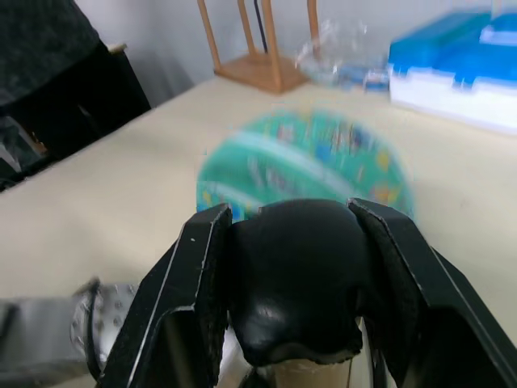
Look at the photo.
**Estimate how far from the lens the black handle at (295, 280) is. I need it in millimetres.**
66 millimetres

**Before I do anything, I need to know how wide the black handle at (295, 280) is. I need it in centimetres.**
3.4 centimetres

